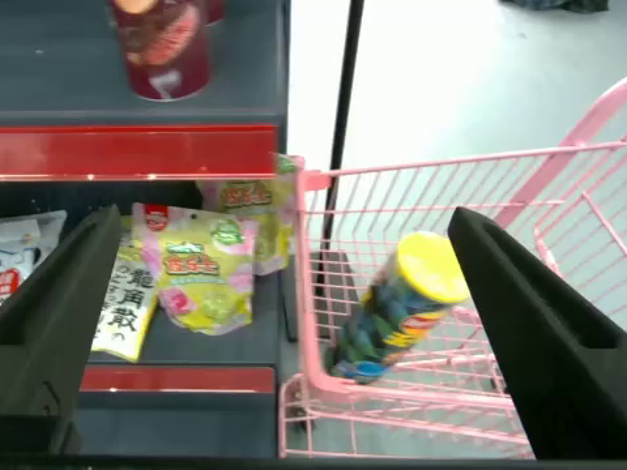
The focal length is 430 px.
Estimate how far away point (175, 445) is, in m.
0.927
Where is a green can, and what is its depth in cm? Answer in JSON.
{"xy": [397, 311], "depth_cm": 38.3}
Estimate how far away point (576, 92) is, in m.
2.046
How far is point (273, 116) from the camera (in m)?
0.310
